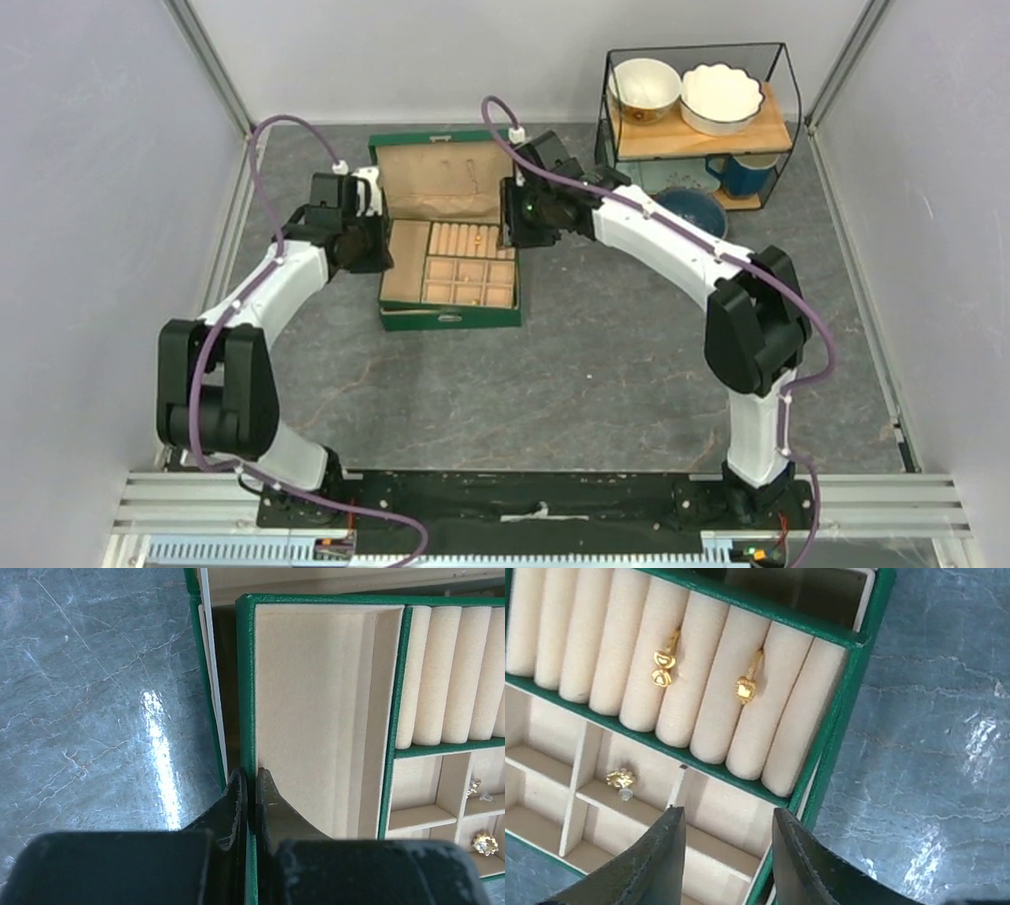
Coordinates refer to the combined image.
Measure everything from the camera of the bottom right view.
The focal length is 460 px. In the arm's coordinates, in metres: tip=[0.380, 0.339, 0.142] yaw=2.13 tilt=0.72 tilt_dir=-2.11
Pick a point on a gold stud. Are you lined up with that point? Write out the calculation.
Gold stud: at (620, 780)
Spot straight below the gripper: (766, 782)
Gap right in the picture ≈ -0.075 m
Gap up in the picture ≈ -0.009 m
Picture right, in the arm's axes = (cos(yaw), sin(yaw)) = (cos(2.13), sin(2.13)) = (-0.531, 0.848)
Picture up, in the arm's axes = (-sin(yaw), cos(yaw)) = (-0.848, -0.531)
Move = gap right × picture right + gap up × picture up = -0.075 × (-0.531, 0.848) + (-0.009) × (-0.848, -0.531) = (0.047, -0.059) m
Target = tip + move = (0.380, 0.339) + (0.047, -0.059) = (0.427, 0.280) m
Distance to move = √(0.047² + (-0.059)²) = 0.075 m
Lined up (within 0.02 m)? 0.075 ≥ 0.02, so no
